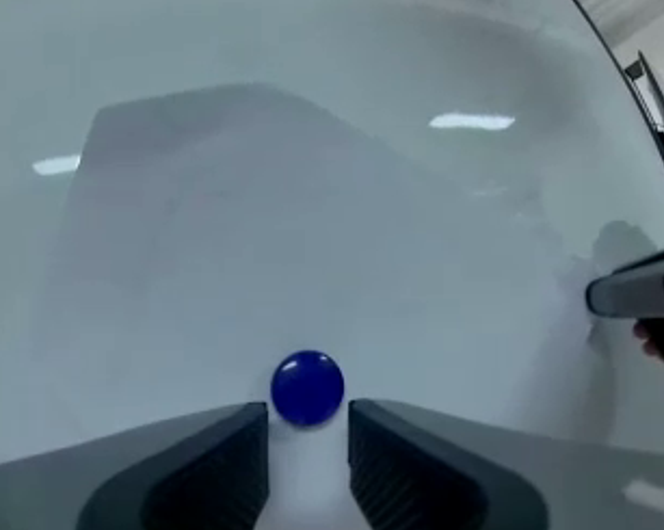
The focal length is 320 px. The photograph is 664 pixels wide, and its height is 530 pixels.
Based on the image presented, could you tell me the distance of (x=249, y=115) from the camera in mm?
141

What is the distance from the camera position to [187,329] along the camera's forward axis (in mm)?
117

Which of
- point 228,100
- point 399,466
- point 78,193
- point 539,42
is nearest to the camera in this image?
point 399,466

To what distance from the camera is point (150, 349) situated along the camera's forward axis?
11.0 cm

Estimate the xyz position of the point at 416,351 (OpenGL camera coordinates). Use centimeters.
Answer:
(3.9, -4.0, -15.0)

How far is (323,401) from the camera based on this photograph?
125 millimetres

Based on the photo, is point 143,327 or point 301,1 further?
point 301,1

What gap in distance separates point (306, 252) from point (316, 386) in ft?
0.181

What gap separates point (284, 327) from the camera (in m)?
0.130

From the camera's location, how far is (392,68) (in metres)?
0.180

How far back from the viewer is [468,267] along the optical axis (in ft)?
0.557

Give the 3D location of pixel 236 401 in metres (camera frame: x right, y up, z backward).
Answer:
(-0.036, -0.053, -0.119)

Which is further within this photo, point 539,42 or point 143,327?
point 539,42

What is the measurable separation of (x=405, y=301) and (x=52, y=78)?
20.2cm

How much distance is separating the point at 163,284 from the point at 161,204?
33 millimetres

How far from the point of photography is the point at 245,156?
0.449ft

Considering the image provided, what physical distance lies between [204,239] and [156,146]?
0.048 m

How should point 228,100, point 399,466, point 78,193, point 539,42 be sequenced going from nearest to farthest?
point 399,466 → point 78,193 → point 228,100 → point 539,42

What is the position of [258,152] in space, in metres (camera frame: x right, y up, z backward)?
(-0.033, 0.051, -0.139)

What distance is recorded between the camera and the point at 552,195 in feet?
0.697

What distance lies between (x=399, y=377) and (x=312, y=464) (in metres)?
0.052

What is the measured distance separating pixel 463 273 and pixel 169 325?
0.142 m
